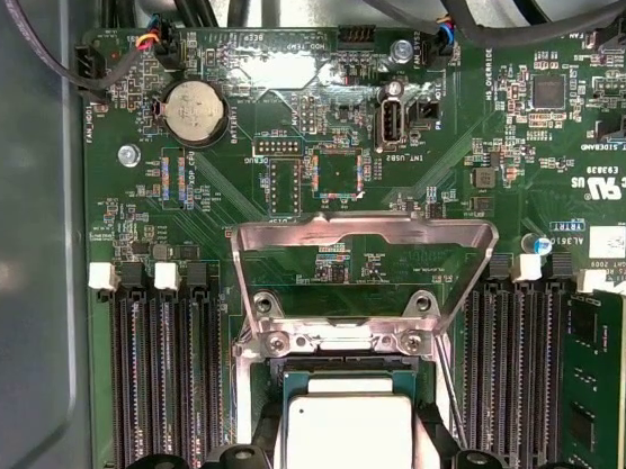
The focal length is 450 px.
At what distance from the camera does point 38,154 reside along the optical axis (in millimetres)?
133

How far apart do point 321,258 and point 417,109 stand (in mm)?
59

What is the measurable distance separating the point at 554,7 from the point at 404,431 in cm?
16.4

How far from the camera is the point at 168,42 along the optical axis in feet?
0.46

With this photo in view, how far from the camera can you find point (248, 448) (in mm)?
110

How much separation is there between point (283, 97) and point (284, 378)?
96mm

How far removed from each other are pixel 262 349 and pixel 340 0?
0.431 feet

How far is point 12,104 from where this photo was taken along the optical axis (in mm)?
121

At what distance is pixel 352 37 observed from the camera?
0.498ft

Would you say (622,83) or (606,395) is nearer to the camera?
(606,395)

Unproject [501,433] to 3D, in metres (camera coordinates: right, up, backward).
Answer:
(0.067, -0.071, -0.156)

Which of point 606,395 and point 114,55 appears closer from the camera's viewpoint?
point 606,395

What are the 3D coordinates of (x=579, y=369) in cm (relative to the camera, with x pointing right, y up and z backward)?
(8.7, -4.4, -14.4)

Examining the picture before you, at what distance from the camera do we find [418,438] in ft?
0.46

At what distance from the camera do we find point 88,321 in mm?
153

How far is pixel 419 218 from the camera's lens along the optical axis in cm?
15.6

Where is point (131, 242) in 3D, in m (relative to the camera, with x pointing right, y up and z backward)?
(-0.064, -0.003, -0.155)

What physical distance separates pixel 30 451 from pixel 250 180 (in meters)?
0.11

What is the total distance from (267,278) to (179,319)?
3.4 centimetres

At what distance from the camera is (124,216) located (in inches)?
6.10
